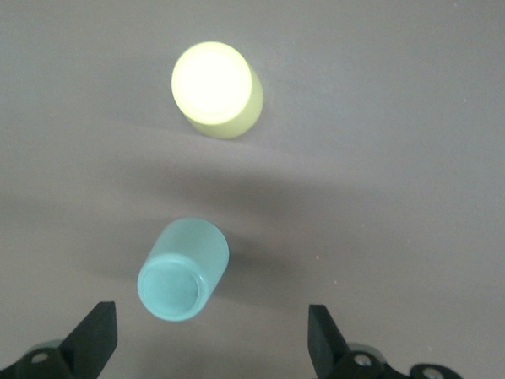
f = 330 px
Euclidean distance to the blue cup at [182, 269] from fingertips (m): 0.090
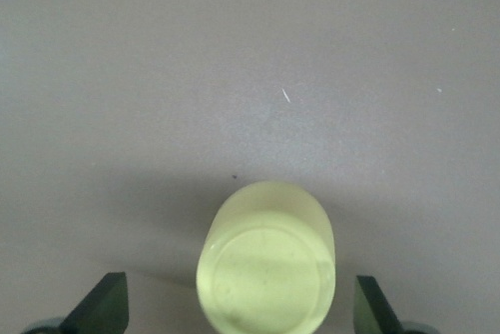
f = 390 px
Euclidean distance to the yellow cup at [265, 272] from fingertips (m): 0.016
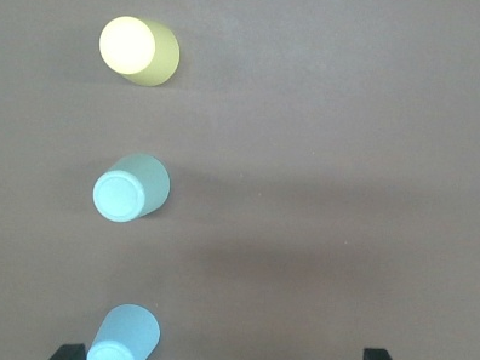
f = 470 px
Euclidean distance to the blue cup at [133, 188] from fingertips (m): 0.359
